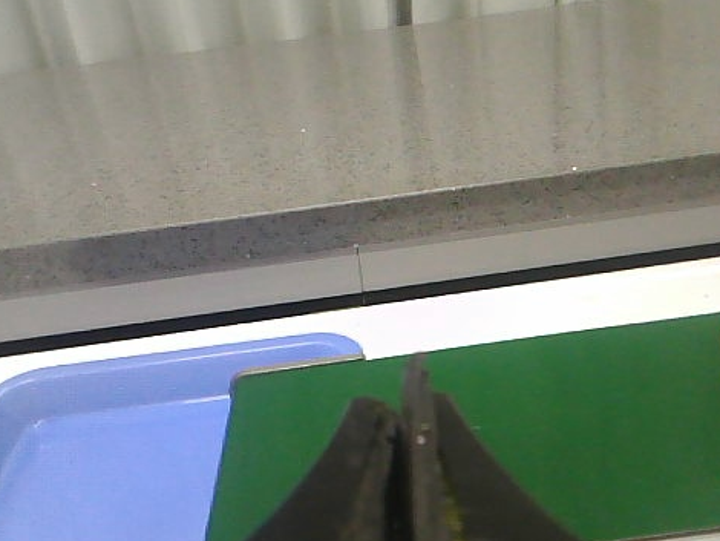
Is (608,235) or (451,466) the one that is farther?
(608,235)

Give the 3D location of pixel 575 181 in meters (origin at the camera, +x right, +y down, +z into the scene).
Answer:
(0.168, -0.069, 0.579)

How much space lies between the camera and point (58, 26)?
108.7cm

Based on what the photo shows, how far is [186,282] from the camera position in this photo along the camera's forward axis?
2.005 feet

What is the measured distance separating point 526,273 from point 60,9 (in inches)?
31.57

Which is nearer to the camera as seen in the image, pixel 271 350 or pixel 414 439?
pixel 414 439

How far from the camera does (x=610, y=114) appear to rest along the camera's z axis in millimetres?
680

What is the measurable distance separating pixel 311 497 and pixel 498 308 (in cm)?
52.4

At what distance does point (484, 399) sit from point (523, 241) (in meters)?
0.240

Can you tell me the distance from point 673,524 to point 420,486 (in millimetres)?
264

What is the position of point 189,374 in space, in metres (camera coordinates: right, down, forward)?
(-0.119, 0.073, 0.532)

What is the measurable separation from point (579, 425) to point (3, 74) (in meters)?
1.032

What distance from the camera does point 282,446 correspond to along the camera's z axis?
0.387 metres

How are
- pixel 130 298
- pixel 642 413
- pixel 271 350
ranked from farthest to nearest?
pixel 130 298, pixel 271 350, pixel 642 413

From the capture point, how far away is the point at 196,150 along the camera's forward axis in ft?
2.378

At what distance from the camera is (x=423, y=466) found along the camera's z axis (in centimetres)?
9.1

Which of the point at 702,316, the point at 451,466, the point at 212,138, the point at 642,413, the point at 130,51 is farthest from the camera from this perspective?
the point at 130,51

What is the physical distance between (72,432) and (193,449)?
0.094 meters

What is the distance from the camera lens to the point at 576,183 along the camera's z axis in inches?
22.81

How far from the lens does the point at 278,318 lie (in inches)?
24.79

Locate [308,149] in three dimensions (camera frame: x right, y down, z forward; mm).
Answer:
(-47, -111, 692)

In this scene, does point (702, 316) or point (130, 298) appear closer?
point (702, 316)

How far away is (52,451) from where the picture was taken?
0.511m
